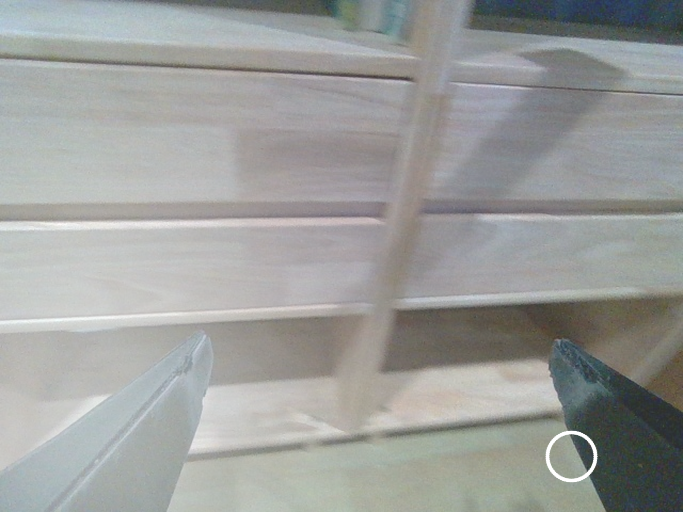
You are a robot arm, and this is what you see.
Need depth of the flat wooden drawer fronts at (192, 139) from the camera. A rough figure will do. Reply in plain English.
The flat wooden drawer fronts at (192, 139) has a depth from the camera of 15 in.
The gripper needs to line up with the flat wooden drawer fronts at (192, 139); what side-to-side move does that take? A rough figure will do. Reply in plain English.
Relative to the jaws, the side-to-side position of the flat wooden drawer fronts at (192, 139) is 6 in left.
